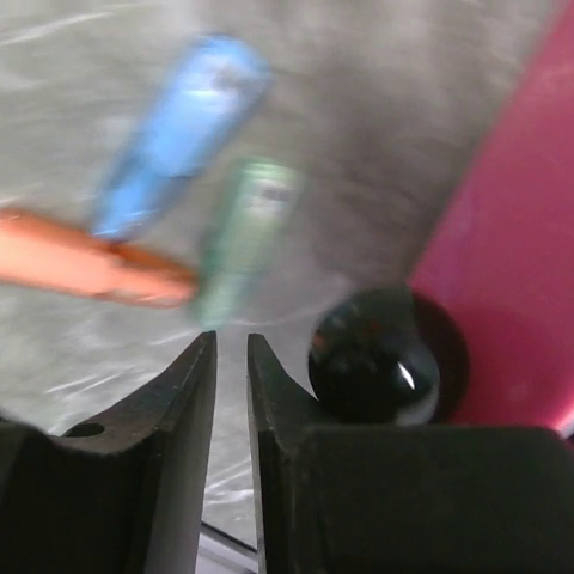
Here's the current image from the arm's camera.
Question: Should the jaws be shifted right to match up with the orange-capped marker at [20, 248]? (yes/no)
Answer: no

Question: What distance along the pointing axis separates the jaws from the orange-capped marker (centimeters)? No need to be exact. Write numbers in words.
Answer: four centimetres

